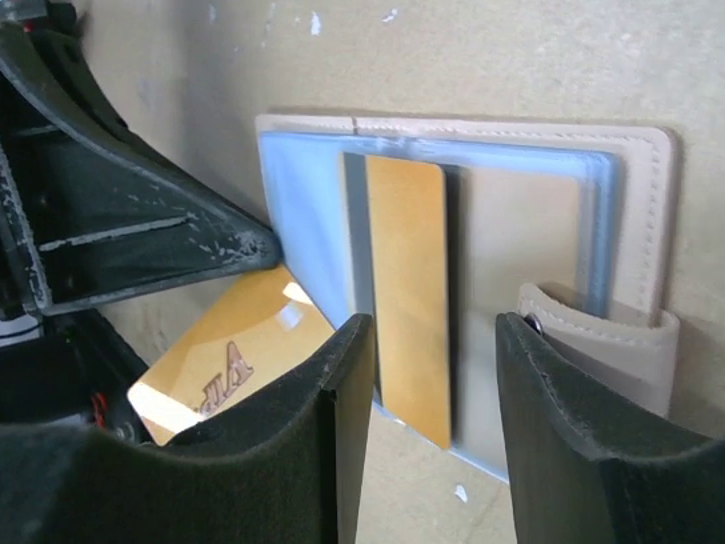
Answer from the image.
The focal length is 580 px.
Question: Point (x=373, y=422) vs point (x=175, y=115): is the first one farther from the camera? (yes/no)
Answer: no

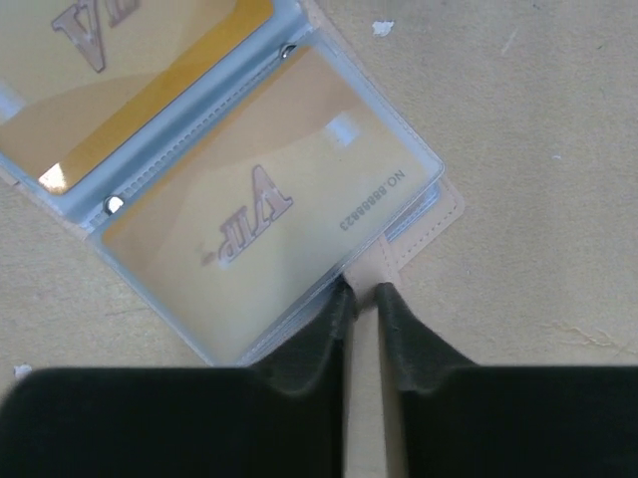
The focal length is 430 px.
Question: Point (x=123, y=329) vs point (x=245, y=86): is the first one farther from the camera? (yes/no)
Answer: yes

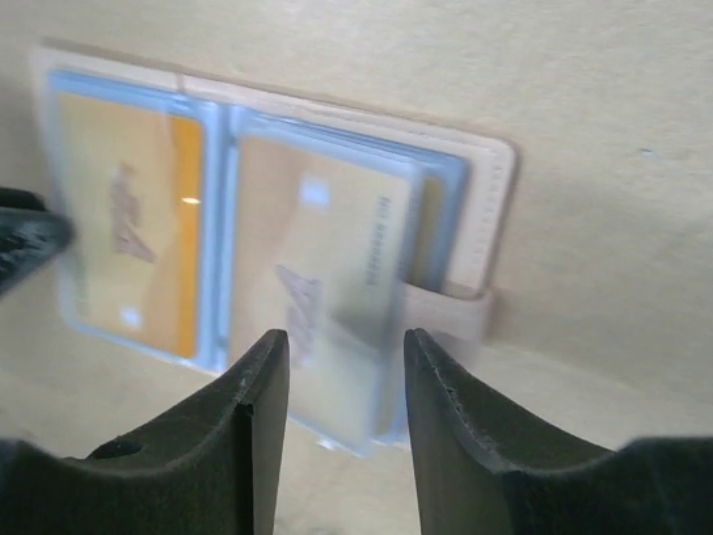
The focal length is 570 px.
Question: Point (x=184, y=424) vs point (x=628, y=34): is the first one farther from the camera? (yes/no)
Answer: no

